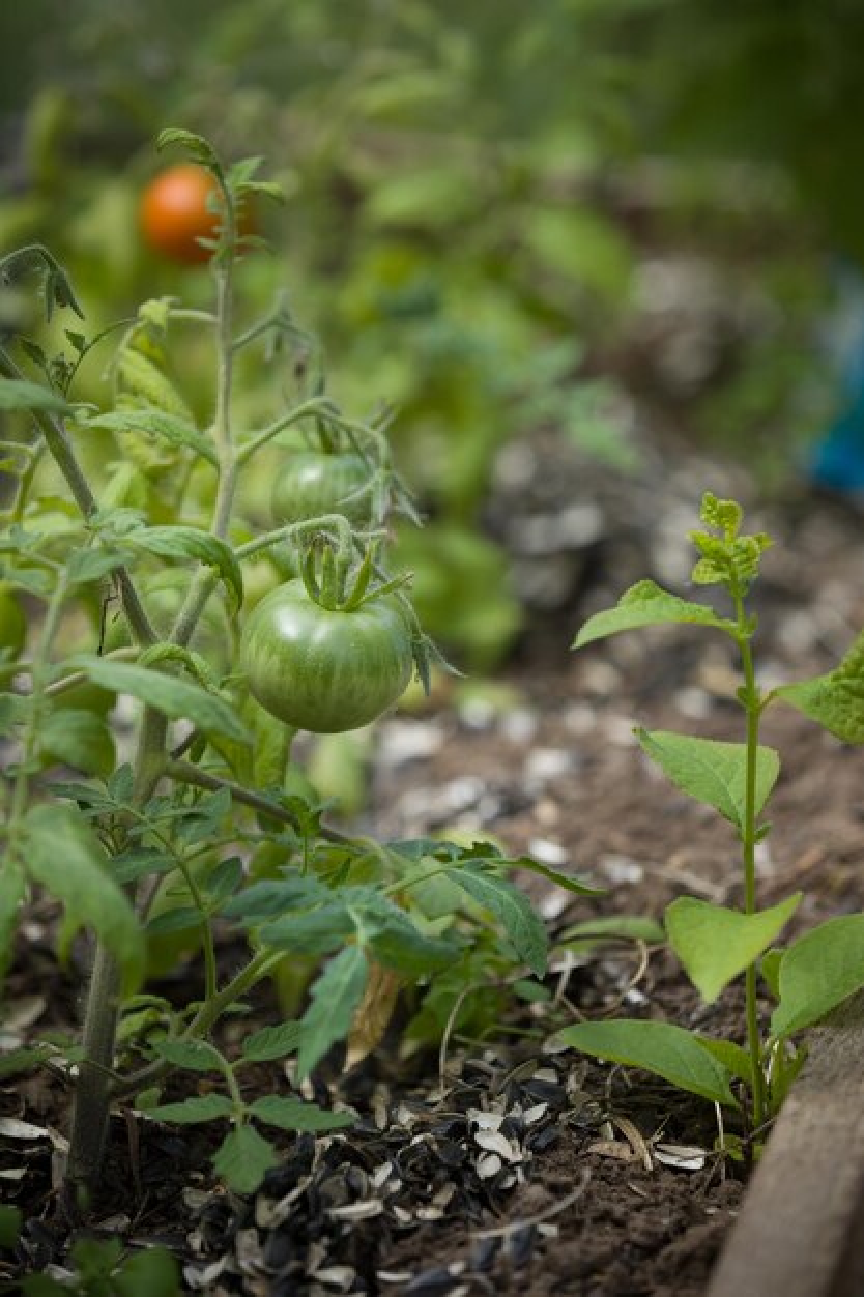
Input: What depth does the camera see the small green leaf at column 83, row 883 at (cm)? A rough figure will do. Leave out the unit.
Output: 66
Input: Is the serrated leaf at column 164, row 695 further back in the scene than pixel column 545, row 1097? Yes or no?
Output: no
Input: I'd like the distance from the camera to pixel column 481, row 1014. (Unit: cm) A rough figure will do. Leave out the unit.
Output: 89
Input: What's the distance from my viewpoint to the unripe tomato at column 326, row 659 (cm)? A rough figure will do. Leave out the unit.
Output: 75
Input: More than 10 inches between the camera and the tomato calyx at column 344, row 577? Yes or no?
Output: yes
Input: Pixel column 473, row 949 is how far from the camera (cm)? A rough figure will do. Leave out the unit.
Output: 89
